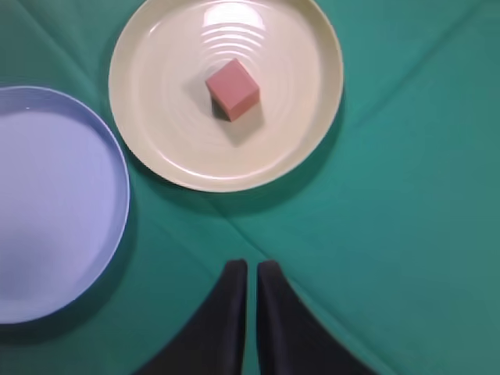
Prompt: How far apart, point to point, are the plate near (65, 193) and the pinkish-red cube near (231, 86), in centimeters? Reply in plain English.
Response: Straight-line distance, the plate near (65, 193) to the pinkish-red cube near (231, 86): 17.9 centimeters.

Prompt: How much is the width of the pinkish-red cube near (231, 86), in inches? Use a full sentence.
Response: In reality, the pinkish-red cube near (231, 86) is 1.4 inches wide.

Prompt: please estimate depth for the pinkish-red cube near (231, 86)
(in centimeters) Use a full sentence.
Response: The camera is separated from the pinkish-red cube near (231, 86) by 32.7 centimeters.

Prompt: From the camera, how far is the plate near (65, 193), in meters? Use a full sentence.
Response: The distance from the camera to the plate near (65, 193) is 0.350 meters.

